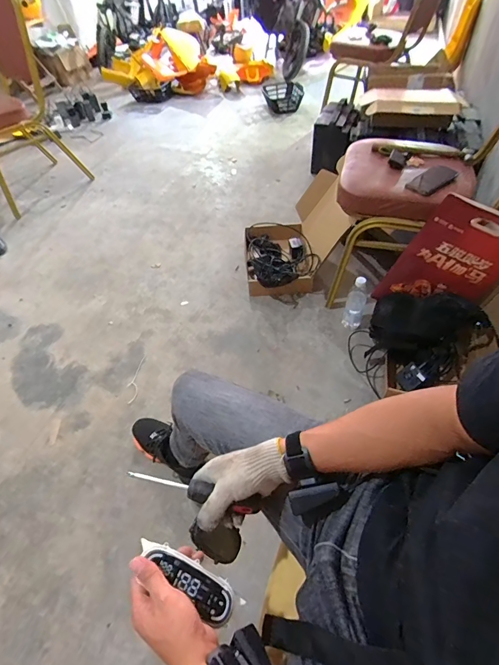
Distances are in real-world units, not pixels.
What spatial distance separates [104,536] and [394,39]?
9.579 feet

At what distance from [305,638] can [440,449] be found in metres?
0.268

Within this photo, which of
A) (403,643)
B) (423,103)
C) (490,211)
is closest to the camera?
(403,643)

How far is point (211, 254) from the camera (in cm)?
163.2

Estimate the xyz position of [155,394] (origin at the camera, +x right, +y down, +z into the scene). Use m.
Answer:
(-0.311, 0.206, 1.175)

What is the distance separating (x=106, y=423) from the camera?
1117 mm

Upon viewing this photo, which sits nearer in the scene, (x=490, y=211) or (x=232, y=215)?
(x=490, y=211)

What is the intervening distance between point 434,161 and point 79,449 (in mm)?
1387

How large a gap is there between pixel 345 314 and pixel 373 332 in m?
0.130

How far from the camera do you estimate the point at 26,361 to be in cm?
127.2

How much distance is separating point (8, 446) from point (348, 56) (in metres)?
2.576

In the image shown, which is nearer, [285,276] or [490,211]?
[490,211]

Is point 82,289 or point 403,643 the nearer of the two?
point 403,643

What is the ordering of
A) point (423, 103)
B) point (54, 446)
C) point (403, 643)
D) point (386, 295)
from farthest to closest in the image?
point (423, 103) → point (386, 295) → point (54, 446) → point (403, 643)

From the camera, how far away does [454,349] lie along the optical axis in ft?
3.667

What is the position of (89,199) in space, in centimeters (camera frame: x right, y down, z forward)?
(-91.7, -76.6, 203.4)

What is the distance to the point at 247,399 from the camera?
1.903 feet

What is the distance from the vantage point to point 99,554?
0.889 m

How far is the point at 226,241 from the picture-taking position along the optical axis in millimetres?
1681

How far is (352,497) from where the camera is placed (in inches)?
18.36

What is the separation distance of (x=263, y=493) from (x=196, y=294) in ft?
3.562

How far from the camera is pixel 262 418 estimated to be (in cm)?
55.6

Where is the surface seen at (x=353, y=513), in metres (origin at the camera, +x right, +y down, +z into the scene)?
(0.133, 0.231, 0.452)
